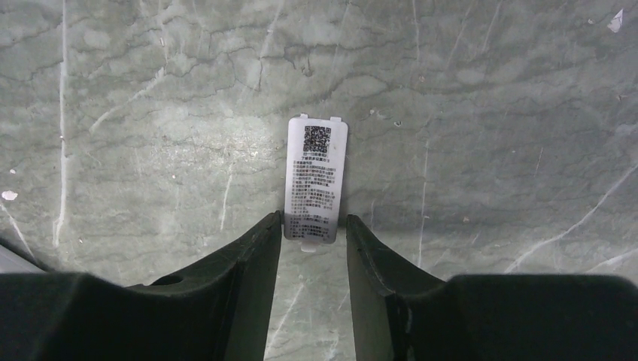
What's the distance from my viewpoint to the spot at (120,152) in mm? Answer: 145 mm
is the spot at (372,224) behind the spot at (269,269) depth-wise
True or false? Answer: True
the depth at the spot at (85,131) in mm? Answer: 141 mm
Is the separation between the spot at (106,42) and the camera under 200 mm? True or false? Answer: True
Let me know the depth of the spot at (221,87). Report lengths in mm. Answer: 129 mm
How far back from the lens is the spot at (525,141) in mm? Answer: 130 mm
